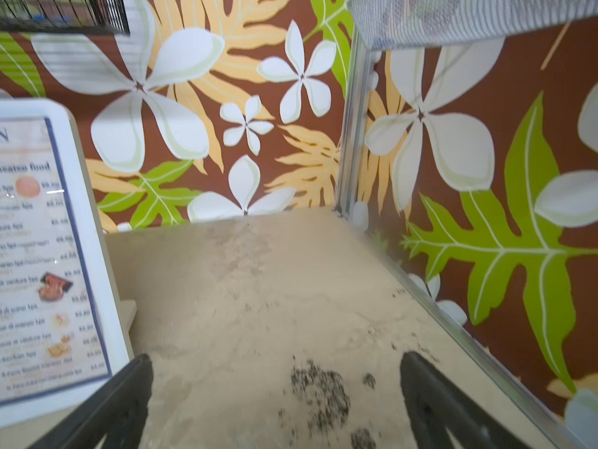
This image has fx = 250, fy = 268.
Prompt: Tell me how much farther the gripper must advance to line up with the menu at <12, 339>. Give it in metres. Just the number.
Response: 0.069

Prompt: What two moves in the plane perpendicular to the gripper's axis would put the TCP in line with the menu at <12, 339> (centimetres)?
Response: 20.1 to the left; 7.0 down

